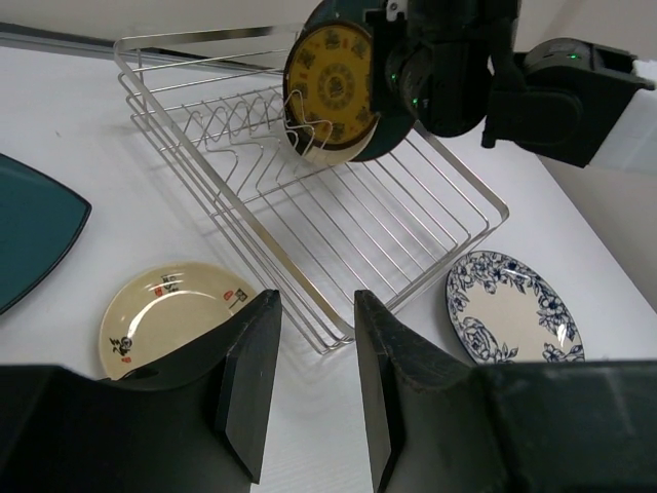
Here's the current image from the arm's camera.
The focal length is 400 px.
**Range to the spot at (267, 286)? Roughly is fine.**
About 44 cm

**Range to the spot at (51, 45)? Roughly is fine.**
About 52 cm

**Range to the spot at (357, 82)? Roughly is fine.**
About 48 cm

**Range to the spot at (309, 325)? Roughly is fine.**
About 43 cm

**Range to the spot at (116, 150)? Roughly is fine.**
About 47 cm

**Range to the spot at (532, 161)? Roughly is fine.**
About 83 cm

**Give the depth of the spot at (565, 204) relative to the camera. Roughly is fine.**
About 78 cm

